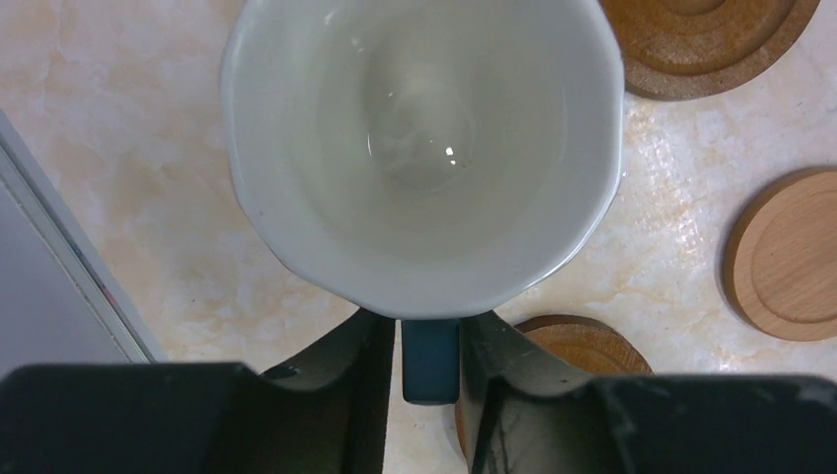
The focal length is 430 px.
In the gripper's forward direction, the gap from the tips to the tan coaster seen at [780, 256] measures 5 centimeters.
From the viewpoint of this photo, the white cup seen at [376, 101] is 10 centimeters away.
Lining my fingers up with the tan coaster seen at [780, 256] takes a sideways move of 18 centimeters right.
The left-right offset of the white cup seen at [376, 101] with respect to the end effector is 1 centimeter left.
